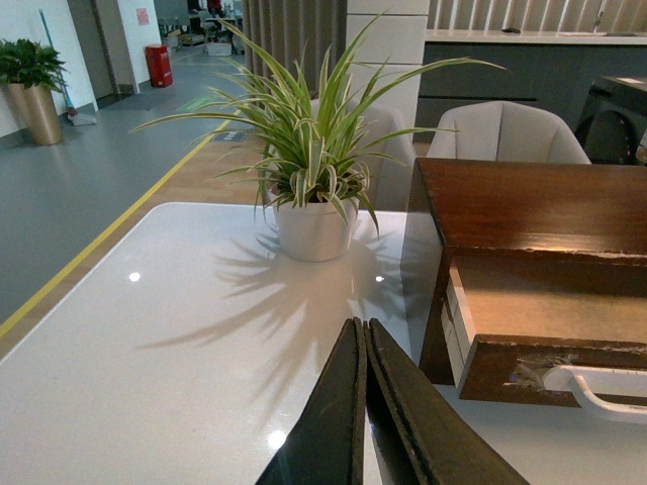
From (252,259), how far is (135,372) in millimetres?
292

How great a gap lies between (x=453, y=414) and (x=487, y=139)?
1.218 metres

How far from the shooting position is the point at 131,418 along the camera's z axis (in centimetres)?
46.1

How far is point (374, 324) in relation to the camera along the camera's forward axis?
9.5cm

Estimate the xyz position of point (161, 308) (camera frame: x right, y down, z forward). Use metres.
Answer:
(-0.251, 0.094, 0.626)

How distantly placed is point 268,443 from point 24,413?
0.289 metres

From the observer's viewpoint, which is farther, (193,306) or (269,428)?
(193,306)

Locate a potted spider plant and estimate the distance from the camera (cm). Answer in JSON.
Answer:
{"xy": [314, 172], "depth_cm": 52.8}

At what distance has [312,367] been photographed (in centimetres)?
53.1

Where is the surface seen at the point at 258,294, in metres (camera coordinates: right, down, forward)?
(-0.105, 0.076, 0.662)

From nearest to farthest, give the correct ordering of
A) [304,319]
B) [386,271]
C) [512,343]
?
1. [512,343]
2. [304,319]
3. [386,271]

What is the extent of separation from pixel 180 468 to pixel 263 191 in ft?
1.617

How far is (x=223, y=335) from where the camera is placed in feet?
1.897

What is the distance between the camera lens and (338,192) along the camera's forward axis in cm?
64.5

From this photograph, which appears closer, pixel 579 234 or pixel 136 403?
pixel 579 234

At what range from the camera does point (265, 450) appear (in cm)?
43.1

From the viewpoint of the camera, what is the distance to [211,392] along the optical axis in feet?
1.620

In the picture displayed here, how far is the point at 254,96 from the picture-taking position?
2.134 ft
